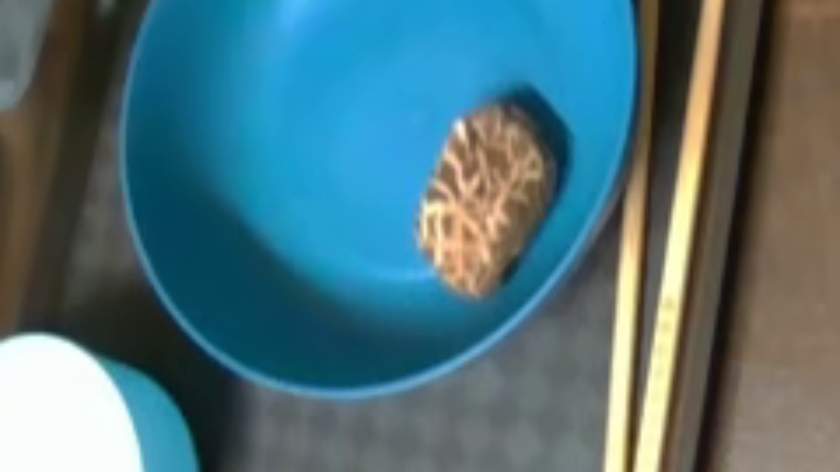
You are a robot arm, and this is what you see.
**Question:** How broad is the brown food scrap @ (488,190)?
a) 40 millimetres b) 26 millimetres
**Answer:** a) 40 millimetres

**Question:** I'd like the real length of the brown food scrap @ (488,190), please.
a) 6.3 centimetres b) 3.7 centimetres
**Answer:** a) 6.3 centimetres

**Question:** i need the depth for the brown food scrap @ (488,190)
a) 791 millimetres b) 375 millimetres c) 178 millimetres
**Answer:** b) 375 millimetres

